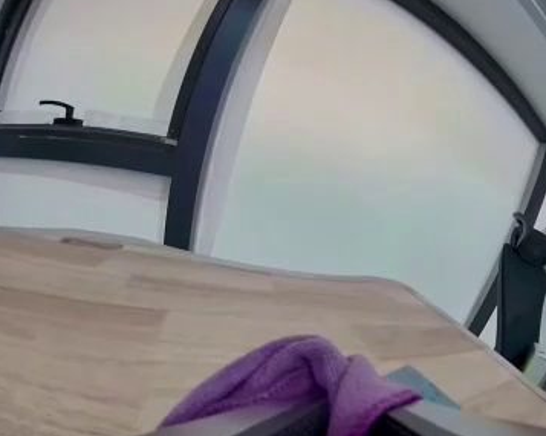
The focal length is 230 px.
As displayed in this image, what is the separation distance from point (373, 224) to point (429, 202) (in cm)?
29.7

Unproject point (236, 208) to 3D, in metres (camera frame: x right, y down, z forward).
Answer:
(-0.121, -0.031, 0.799)

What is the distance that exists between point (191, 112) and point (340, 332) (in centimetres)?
64.0

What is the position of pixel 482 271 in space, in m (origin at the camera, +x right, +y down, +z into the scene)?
(1.253, 0.262, 0.997)

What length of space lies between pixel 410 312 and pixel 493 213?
1.148m

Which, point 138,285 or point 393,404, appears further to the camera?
point 138,285

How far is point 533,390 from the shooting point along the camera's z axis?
128 millimetres

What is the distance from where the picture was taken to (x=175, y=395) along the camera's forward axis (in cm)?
13.3

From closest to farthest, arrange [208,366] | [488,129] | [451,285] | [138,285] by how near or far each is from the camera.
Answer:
[208,366], [138,285], [488,129], [451,285]

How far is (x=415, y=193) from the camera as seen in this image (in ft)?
2.828

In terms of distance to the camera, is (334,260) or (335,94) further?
(334,260)

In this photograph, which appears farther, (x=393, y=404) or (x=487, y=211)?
(x=487, y=211)

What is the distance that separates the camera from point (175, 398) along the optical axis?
0.427ft

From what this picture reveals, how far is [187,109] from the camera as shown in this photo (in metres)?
0.629

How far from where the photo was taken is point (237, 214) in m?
0.802

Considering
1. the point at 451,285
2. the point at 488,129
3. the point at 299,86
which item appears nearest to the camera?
the point at 299,86

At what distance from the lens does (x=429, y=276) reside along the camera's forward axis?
0.950 metres

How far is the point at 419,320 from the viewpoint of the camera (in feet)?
1.031

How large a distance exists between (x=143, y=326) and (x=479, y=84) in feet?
4.695

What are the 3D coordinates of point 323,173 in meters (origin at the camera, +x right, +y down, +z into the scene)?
(0.170, -0.159, 0.811)

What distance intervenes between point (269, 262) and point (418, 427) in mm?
809

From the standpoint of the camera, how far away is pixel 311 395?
7.7 centimetres

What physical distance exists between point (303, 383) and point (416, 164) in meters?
0.993
